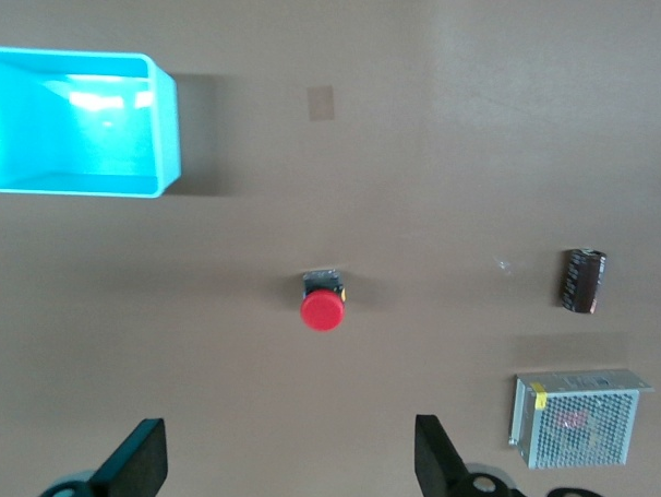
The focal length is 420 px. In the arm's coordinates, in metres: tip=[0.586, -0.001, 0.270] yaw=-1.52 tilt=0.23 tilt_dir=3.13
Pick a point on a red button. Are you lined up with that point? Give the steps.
Red button: pixel (322, 306)
Going straight down, the gripper lands at: (313, 240)
Offset right in the picture ≈ 0.009 m
Offset up in the picture ≈ -0.043 m
Picture right, in the arm's axes = (cos(yaw), sin(yaw)) = (cos(-1.52), sin(-1.52)) = (0.051, -0.999)
Picture up, in the arm's axes = (-sin(yaw), cos(yaw)) = (0.999, 0.051)
Move = offset right × picture right + offset up × picture up = 0.009 × (0.051, -0.999) + (-0.043) × (0.999, 0.051) = (-0.042, -0.011) m
New position = tip + move = (0.586, -0.001) + (-0.042, -0.011) = (0.544, -0.012) m
Distance to move = √((-0.042)² + (-0.011)²) = 0.043 m
Lined up (within 0.02 m)? 0.043 ≥ 0.02, so no
